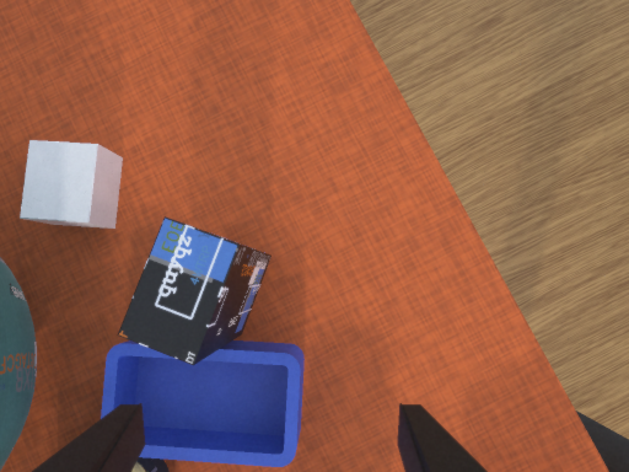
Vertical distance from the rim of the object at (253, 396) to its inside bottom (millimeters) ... 33
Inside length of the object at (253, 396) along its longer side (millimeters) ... 110
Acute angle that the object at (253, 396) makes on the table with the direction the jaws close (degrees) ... 3
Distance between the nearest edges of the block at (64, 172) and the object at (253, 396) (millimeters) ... 83
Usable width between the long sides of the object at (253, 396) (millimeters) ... 54
